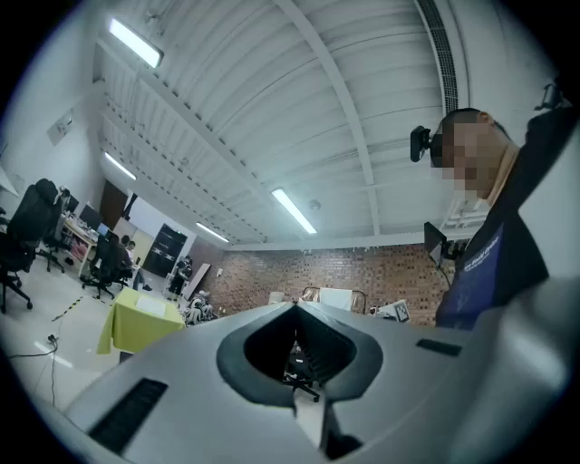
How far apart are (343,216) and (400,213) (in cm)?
108.2

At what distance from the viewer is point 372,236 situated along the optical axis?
102.16 inches

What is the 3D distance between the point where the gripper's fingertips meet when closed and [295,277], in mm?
3120

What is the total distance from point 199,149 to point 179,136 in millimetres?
448

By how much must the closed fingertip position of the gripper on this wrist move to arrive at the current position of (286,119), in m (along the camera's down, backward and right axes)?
(-1.396, -1.235, -0.083)

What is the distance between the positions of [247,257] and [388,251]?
12.986 feet

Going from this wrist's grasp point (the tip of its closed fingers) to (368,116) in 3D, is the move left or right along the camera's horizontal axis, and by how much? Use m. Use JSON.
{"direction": "right", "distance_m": 0.798}

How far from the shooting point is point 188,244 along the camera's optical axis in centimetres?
836.9

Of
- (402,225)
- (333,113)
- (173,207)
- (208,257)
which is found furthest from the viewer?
(208,257)

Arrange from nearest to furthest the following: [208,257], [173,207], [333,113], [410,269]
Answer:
[333,113], [410,269], [173,207], [208,257]

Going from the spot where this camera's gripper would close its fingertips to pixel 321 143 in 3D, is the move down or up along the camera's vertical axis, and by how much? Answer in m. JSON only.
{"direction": "up", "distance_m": 1.179}

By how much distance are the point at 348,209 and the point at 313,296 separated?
1691 mm

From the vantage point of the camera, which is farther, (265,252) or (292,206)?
(265,252)

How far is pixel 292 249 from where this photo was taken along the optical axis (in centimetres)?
357.1

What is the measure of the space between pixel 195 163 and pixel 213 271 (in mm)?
4461

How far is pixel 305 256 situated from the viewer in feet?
10.62

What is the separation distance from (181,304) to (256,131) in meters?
5.39

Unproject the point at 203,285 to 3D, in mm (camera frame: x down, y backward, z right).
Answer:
(2262, -5043, -3823)

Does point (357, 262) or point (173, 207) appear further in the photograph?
point (173, 207)

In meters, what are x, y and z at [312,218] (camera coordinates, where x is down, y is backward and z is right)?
(-0.310, -2.976, 0.416)

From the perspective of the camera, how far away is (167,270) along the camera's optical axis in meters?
6.94

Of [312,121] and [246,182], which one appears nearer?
[312,121]

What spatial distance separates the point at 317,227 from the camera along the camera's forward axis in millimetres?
3205

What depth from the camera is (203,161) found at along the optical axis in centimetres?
211.1

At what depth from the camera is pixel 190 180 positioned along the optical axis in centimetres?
261.2

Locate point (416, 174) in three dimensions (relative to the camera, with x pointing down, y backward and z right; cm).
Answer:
(-81.4, -144.0, 170.8)

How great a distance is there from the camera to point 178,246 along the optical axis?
7797 mm
